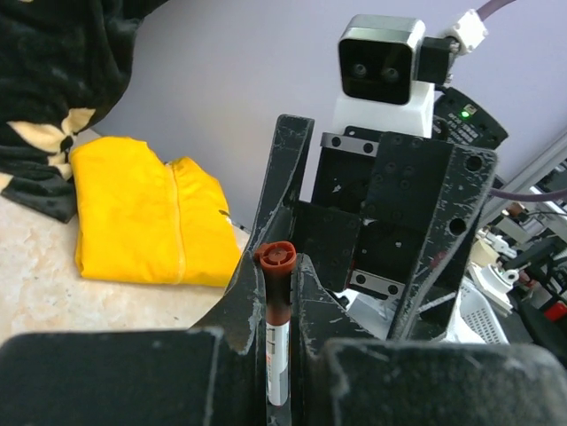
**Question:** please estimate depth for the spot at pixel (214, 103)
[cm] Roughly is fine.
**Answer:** 74

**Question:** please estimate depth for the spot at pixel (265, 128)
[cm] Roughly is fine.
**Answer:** 76

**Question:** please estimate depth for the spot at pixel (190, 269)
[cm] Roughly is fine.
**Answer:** 56

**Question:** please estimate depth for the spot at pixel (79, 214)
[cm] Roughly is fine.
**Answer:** 53

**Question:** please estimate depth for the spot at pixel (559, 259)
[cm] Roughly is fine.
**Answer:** 408

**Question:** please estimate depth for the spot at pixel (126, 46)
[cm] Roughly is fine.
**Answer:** 53

